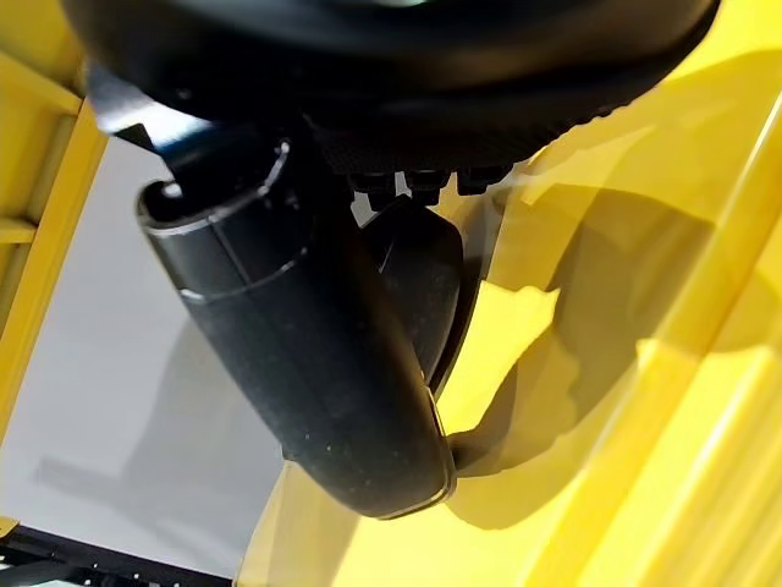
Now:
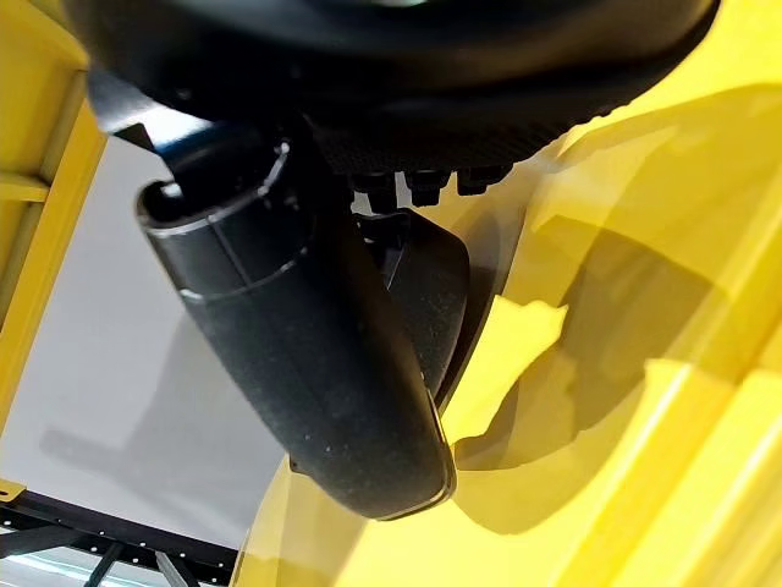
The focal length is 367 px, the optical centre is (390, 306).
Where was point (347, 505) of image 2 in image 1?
on the gripper
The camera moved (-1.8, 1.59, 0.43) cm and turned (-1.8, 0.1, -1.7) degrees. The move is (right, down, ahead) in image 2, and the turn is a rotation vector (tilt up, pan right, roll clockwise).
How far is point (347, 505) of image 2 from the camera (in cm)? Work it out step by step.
Match in image 1: it moves with the camera, so can't triangulate
Depth ≈ 8.1 cm
